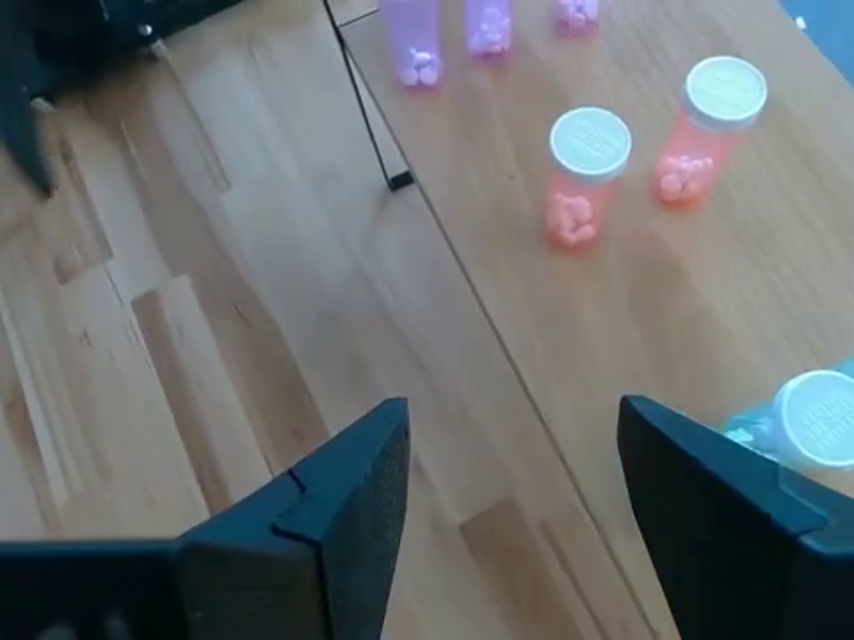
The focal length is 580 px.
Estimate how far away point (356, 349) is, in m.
0.383
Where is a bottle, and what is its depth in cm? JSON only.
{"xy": [725, 89], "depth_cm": 19.0}
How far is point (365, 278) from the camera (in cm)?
39.9
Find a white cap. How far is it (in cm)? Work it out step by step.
Pixel: (589, 139)
Edge pixels: (550, 144), (630, 144)
Apparent size = 630 − 550 = 80 px
Real size ≈ 2.6 cm
Depth = focal length × real size ÷ apparent size = 580 × 2.6 ÷ 80 = 18.9 cm
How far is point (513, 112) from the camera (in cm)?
26.3
